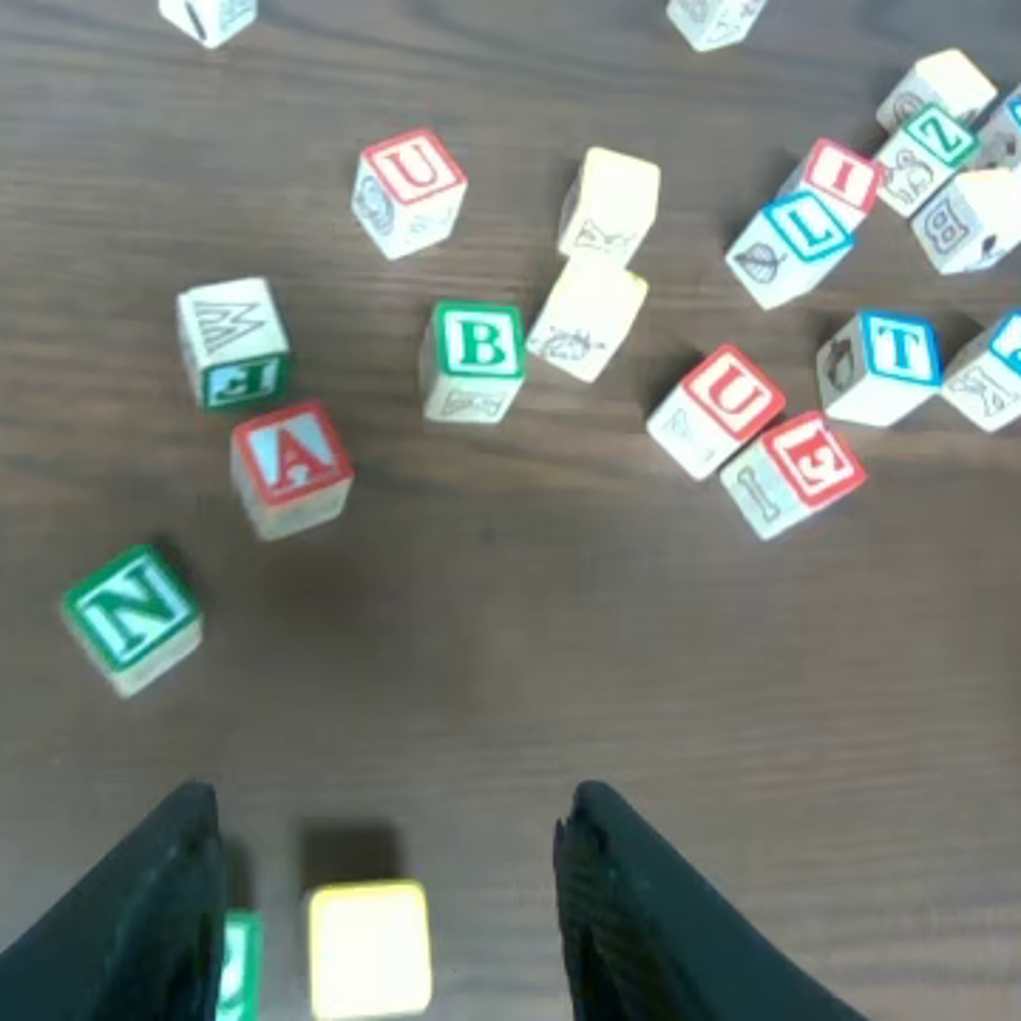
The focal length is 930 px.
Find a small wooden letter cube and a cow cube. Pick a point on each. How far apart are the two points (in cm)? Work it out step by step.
Small wooden letter cube: at (412, 180), depth ≈ 33.7 cm
Cow cube: at (1011, 367), depth ≈ 35.0 cm
Offset across the image ≈ 23.9 cm
Depth offset = 35.0 − 33.7 = 1.3 cm
Total distance = √(offset across the image² + depth offset²) = √(23.9² + 1.3²) = 23.9 cm
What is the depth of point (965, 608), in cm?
34.0
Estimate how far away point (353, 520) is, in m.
0.313
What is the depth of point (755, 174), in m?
0.411
